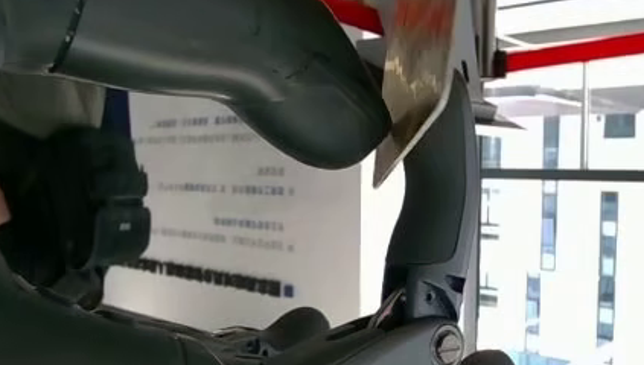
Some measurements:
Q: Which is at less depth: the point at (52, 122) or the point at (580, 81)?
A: The point at (52, 122) is the nearer one.
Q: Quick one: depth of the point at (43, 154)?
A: Roughly 7.3 feet.
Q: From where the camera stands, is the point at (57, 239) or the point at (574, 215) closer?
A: The point at (57, 239) is the nearer one.
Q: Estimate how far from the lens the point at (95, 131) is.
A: Estimated at 7.7 feet.
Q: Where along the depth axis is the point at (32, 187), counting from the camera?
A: Maybe 7.3 feet.
